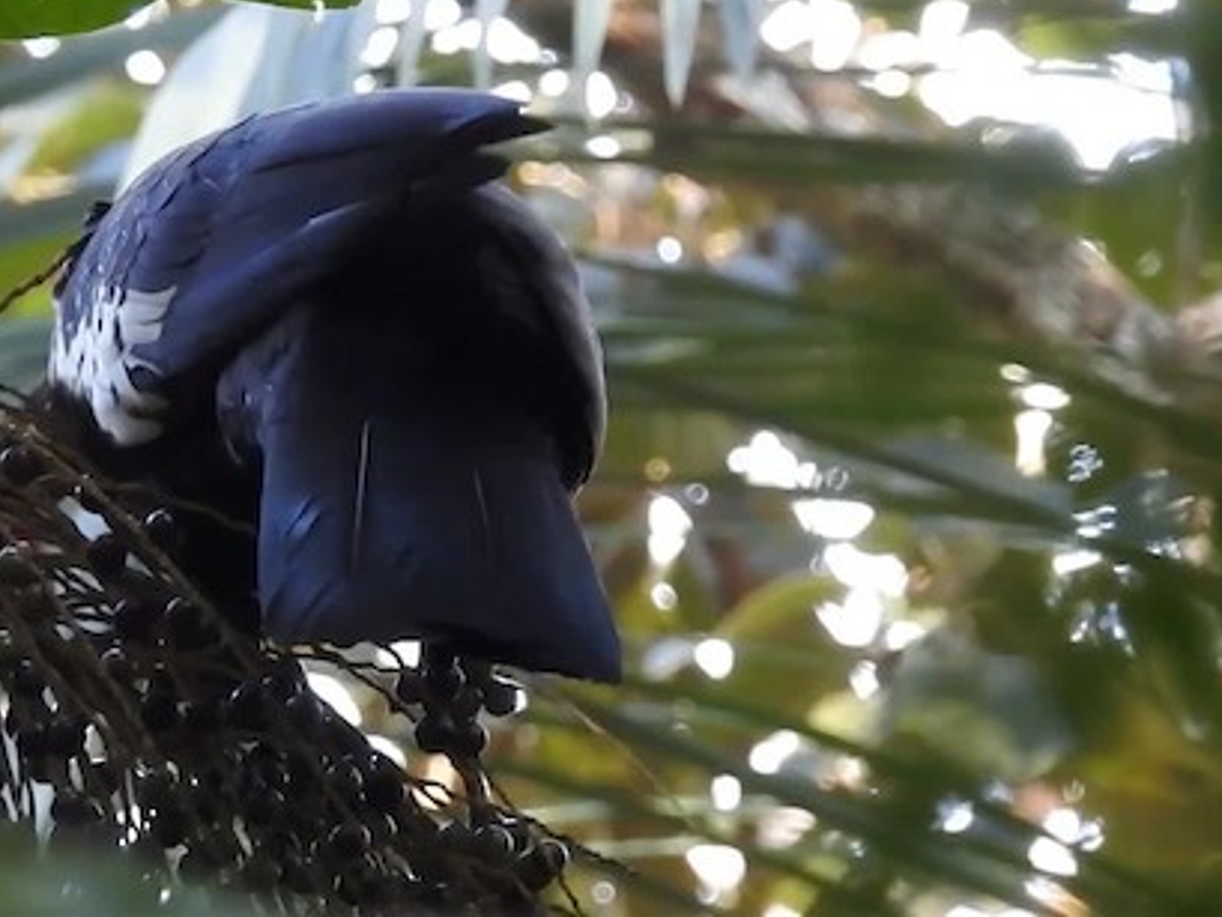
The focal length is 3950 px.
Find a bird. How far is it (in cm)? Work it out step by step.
Location: (351, 374)
Edges: (171, 153), (596, 679)
Apparent size = √((596 − 171)² + (679 − 153)²) = 676 px
True size ≈ 27.0 cm
Distance = focal length × true size / apparent size = 3950 × 27.0 / 676 = 157.8 cm
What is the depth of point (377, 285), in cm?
159.0
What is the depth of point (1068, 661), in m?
0.887
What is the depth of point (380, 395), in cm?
156.0
